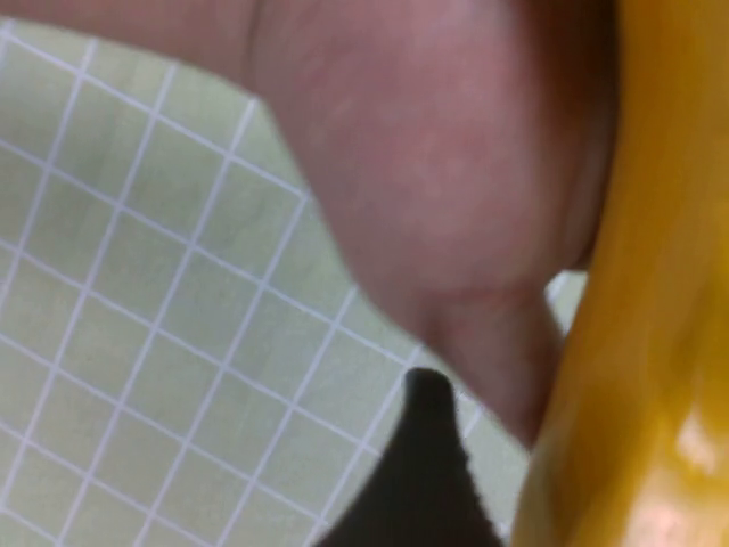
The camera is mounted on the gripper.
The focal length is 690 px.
camera to point (83, 96) distance pls
Measure in millimetres. No need to be exact.
335mm.

At what distance from the camera does point (442, 434) appear (millimetres)? No need to be exact.
88mm.

Let me check the distance from point (157, 415) to point (175, 194). Measure in millimetres. No need to be exact.
117mm.

Along the viewing direction, how far away is point (175, 194) (millimetres)? No need to be exact.
336mm.

